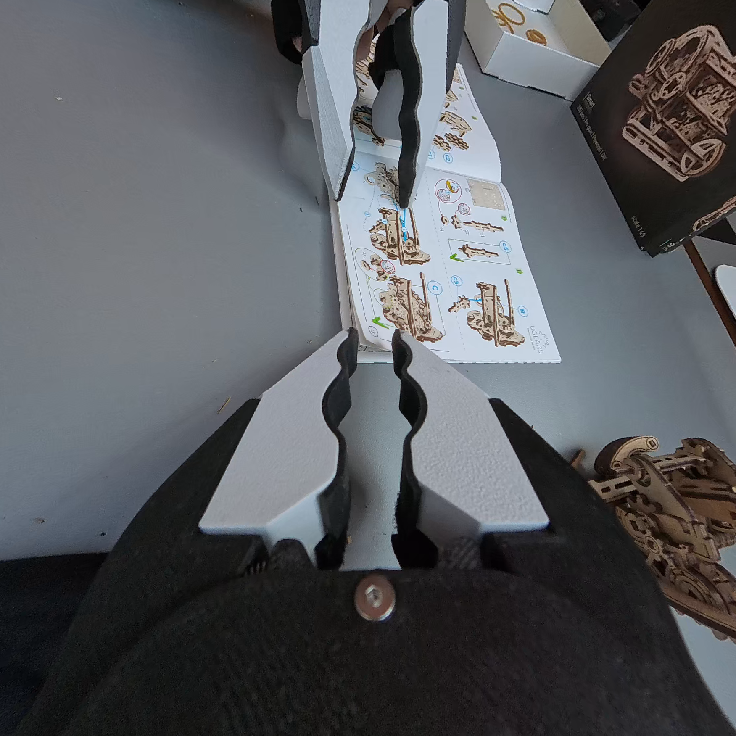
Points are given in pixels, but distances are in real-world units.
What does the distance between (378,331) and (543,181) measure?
22.8 cm

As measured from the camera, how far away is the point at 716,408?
0.241m

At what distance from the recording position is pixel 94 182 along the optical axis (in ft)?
0.541

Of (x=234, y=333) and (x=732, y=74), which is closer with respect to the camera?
(x=234, y=333)

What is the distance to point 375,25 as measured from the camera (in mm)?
205

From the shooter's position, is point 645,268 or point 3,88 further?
point 645,268

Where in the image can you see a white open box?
[523, 37]

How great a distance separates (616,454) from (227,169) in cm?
25.5

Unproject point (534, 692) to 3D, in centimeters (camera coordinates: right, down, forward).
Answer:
(2.1, 4.0, 4.1)

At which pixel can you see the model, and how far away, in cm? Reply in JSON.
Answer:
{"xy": [693, 534], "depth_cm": 11.8}

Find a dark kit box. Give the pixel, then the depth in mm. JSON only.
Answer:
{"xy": [693, 102], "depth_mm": 246}

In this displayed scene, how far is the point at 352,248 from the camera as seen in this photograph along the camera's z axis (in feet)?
0.639

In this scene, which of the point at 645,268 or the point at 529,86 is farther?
the point at 529,86

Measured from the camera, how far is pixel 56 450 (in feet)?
0.410

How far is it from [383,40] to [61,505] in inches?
10.91

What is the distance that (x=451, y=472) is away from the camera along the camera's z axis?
74 mm

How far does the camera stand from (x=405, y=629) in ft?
0.156

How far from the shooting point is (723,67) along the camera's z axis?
0.229 meters

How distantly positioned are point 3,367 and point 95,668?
132 millimetres

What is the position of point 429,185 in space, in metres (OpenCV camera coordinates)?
(0.043, -0.127, 0.231)
